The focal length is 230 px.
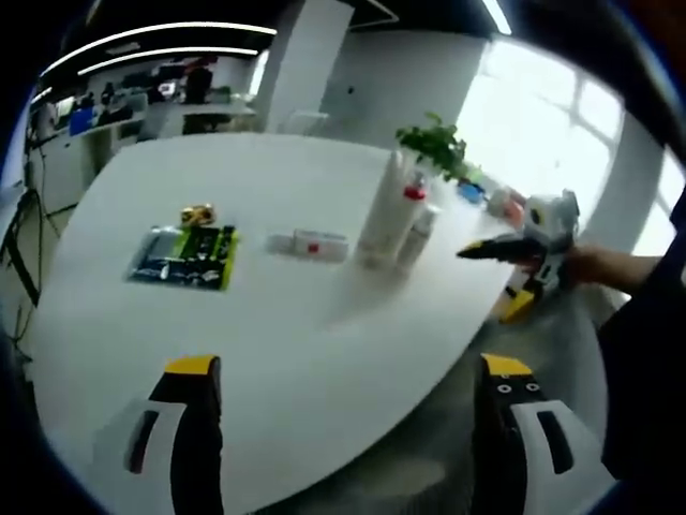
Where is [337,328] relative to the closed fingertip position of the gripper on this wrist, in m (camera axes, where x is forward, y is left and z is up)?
(0.130, 0.010, -0.032)

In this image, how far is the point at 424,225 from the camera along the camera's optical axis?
1.034 ft

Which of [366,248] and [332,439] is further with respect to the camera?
[366,248]

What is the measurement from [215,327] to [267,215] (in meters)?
0.25

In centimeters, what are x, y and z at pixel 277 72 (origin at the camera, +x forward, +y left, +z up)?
(197.4, 85.5, 221.1)

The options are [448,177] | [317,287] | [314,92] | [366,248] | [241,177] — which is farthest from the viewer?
[314,92]

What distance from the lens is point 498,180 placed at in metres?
1.95

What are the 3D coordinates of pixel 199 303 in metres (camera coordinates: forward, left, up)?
(0.218, 0.170, -0.053)

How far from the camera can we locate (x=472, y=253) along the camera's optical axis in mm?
317

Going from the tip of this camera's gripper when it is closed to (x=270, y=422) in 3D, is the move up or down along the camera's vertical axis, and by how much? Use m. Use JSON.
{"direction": "down", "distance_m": 0.092}

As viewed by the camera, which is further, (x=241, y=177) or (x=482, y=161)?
(x=482, y=161)

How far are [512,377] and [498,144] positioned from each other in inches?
103.93

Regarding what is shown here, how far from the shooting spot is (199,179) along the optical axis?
440mm

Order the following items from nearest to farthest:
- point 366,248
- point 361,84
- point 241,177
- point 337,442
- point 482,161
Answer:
1. point 337,442
2. point 366,248
3. point 241,177
4. point 482,161
5. point 361,84

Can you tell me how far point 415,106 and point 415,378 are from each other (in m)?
3.04

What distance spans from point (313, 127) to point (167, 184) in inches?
45.69

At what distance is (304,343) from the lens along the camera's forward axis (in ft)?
0.74

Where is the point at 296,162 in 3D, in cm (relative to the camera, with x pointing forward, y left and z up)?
(70.4, 17.4, 31.5)

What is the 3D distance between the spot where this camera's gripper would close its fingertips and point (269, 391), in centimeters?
11.2

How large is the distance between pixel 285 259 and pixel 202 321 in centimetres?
15.2

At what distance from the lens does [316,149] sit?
93.8 cm

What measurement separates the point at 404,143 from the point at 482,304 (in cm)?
92.1

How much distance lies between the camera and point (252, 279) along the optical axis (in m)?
0.27

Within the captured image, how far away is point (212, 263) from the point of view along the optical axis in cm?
26.5

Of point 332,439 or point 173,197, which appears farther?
point 173,197

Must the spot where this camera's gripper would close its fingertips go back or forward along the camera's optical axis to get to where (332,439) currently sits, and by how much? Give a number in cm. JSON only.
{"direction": "forward", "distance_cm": 2.9}

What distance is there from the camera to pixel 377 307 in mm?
301
